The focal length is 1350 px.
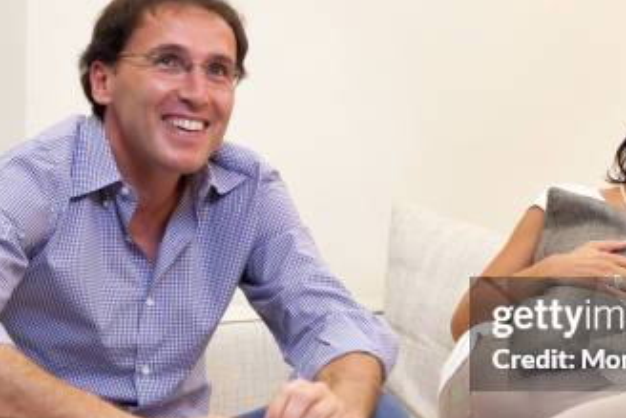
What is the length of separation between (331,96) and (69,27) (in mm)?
622

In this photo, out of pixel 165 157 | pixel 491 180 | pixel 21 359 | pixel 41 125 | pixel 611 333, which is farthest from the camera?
pixel 491 180

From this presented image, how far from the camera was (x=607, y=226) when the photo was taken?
2270 millimetres

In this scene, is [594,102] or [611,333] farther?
[594,102]

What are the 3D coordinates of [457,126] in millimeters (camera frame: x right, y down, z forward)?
(341, -194, 3174)

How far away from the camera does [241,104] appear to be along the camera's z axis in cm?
284

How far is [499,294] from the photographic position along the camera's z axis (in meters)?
2.32

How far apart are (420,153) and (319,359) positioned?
149 cm

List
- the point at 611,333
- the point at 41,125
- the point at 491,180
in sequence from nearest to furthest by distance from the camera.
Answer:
1. the point at 611,333
2. the point at 41,125
3. the point at 491,180

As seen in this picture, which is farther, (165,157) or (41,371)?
(165,157)

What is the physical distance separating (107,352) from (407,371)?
37.0 inches

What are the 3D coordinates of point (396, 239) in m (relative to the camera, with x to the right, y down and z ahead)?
(0.16, 0.06, 2.66)

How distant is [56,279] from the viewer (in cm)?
168

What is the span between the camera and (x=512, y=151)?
3261mm

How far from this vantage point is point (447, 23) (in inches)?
124

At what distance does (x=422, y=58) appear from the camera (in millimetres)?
3114

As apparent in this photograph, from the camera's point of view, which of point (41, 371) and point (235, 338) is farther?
point (235, 338)

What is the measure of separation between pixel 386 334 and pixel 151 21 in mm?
514

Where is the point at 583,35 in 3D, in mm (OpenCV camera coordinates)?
(682, -439, 3381)

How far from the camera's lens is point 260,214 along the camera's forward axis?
1827 millimetres

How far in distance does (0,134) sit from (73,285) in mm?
1054

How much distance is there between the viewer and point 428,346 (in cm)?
251

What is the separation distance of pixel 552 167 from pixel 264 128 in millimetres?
842
